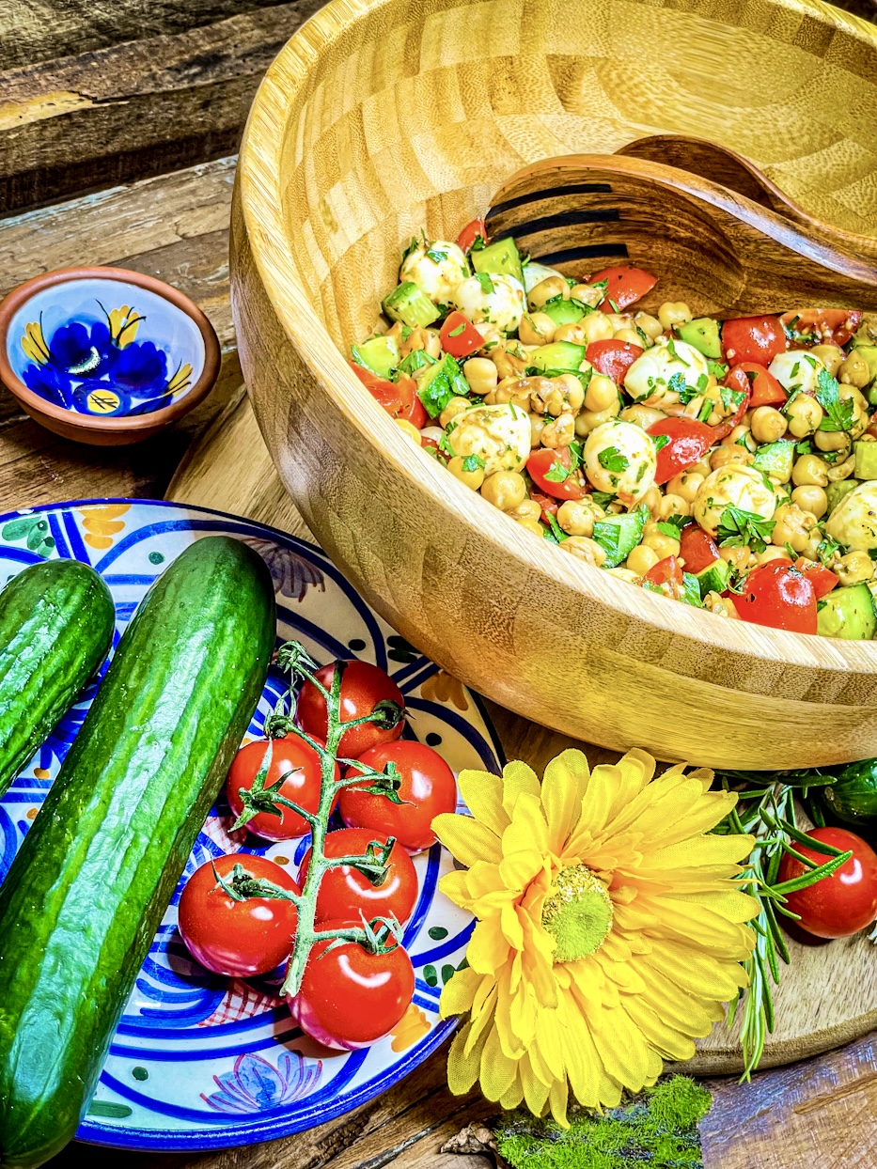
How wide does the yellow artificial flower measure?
4.3in
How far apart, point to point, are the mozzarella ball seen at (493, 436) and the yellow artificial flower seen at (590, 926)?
6.8in
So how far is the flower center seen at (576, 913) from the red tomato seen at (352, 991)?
2.8in
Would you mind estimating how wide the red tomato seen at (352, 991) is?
1.4in
